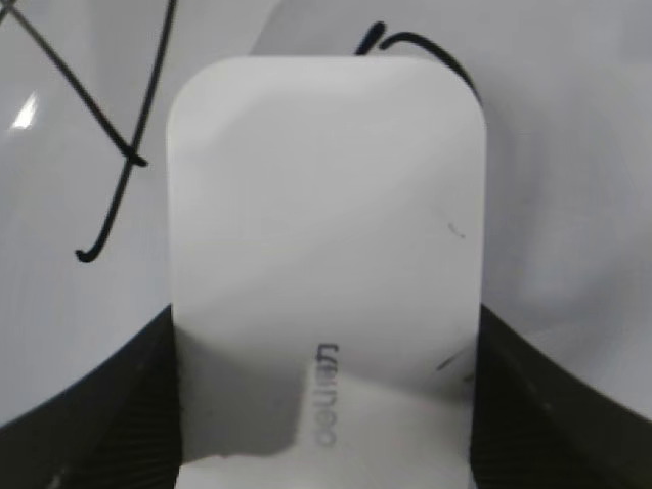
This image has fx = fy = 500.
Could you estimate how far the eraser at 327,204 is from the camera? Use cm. 9.4 cm
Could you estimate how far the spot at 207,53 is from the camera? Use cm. 13.0 cm
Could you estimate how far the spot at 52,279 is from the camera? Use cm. 15.2 cm
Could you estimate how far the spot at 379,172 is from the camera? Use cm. 9.3 cm
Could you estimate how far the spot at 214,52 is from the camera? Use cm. 13.0 cm
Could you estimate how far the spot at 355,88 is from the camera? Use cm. 9.2 cm
